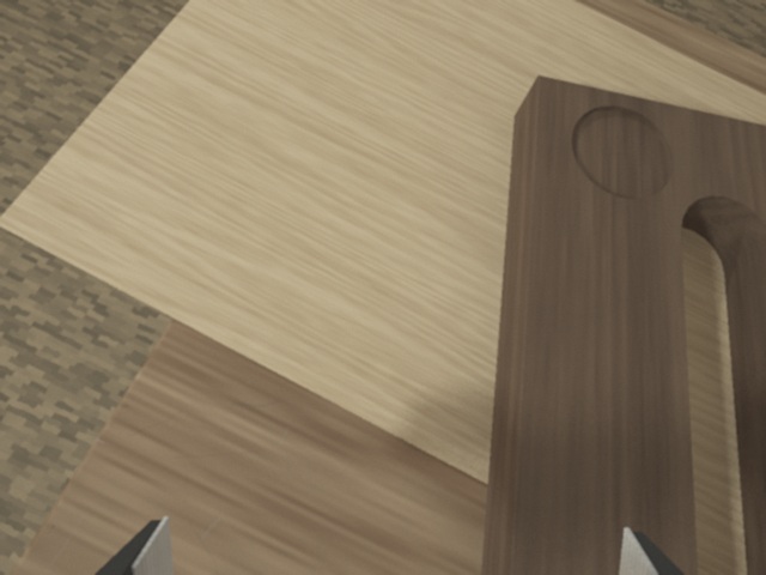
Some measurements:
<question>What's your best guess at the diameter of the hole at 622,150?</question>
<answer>0.041 metres.</answer>
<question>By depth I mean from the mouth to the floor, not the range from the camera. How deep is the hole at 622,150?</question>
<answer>0.003 metres.</answer>
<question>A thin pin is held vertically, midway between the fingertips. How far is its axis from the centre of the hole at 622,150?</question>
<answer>0.163 metres.</answer>
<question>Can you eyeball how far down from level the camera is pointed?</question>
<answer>69 degrees.</answer>
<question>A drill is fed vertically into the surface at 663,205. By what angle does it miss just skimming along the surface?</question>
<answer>90 degrees.</answer>
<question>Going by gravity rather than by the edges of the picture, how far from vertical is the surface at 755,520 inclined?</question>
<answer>0 degrees.</answer>
